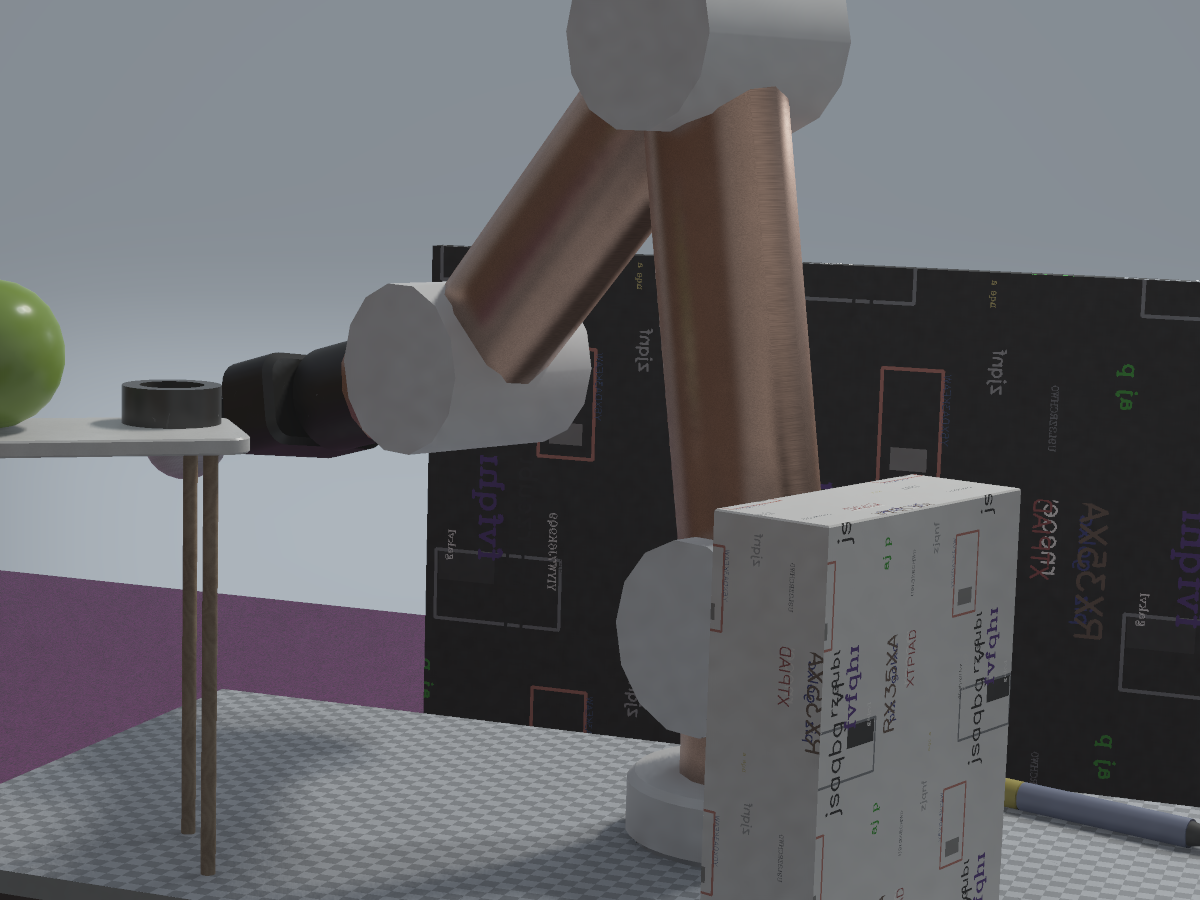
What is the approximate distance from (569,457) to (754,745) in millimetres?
813

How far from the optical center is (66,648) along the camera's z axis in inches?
227.17

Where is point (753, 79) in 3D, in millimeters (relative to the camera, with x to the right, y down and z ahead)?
(77, -186, 1172)

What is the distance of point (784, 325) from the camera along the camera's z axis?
1.19 m

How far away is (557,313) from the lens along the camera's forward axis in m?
1.31

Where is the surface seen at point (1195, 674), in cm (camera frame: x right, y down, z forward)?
(42.0, 15.8, 164.9)

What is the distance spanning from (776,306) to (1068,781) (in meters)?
0.65

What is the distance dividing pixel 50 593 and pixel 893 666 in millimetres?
5670

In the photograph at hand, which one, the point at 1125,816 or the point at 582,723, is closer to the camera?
the point at 1125,816

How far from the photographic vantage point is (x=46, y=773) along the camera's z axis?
1.31 m

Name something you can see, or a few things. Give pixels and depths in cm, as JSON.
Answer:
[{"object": "marker", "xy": [1102, 813], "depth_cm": 125.8}]

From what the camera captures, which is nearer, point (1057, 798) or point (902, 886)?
point (902, 886)

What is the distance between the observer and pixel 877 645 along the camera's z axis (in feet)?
3.28

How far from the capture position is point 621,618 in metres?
1.21

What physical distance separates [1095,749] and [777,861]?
745mm

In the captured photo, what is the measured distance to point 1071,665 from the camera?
1679 millimetres

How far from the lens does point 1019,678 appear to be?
169.3 cm

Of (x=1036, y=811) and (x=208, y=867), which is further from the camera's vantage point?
(x=1036, y=811)
